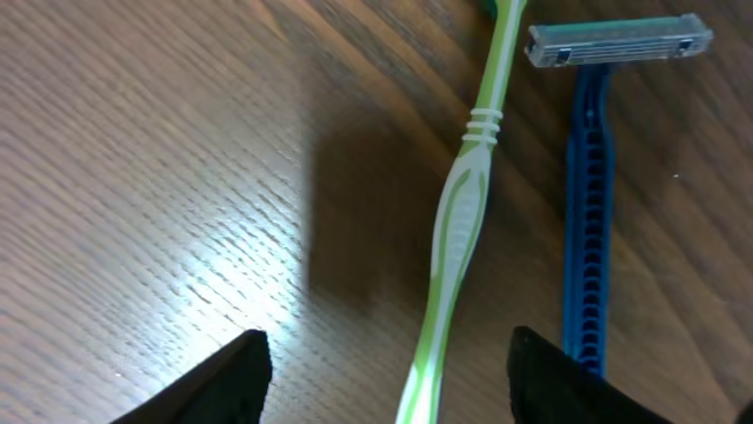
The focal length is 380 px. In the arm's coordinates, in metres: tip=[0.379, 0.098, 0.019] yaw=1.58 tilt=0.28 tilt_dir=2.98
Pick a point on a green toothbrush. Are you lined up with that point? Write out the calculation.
Green toothbrush: pixel (466, 186)
Spot straight below the gripper: (371, 298)
Gap right in the image ≈ 0.026 m
Gap up in the image ≈ 0.038 m
Image right, in the arm's axes = (cos(yaw), sin(yaw)) = (cos(1.58), sin(1.58)) = (-0.009, 1.000)
Image up, in the arm's axes = (-sin(yaw), cos(yaw)) = (-1.000, -0.009)
Move = gap right · image right + gap up · image up = 0.026 · (-0.009, 1.000) + 0.038 · (-1.000, -0.009) = (-0.038, 0.026) m
New position = tip + move = (0.379, 0.098) + (-0.038, 0.026) = (0.341, 0.124) m
Distance to move = √((-0.038)² + 0.026²) = 0.046 m
Lined up (within 0.02 m)? 0.046 ≥ 0.02, so no
